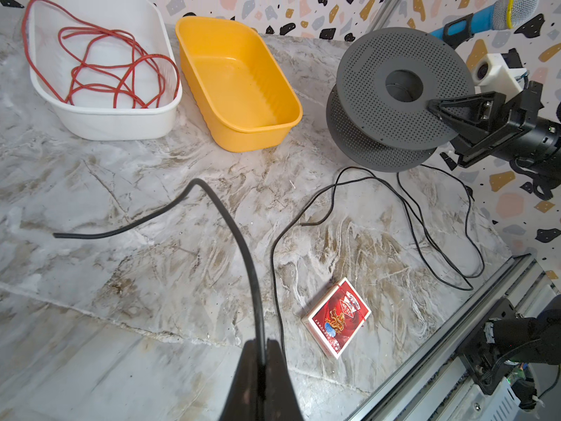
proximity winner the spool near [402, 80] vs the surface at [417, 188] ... spool near [402, 80]
